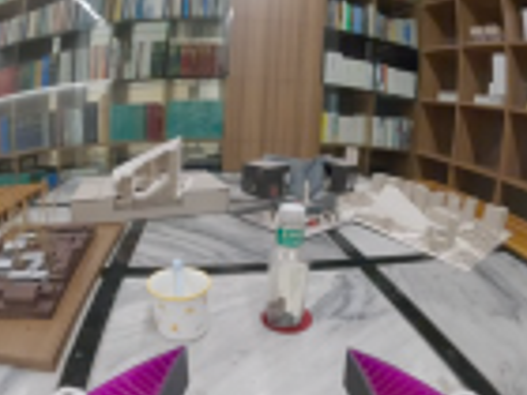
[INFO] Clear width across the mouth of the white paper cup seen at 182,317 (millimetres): 87
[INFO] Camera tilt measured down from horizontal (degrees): 15
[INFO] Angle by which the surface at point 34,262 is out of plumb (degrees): 87
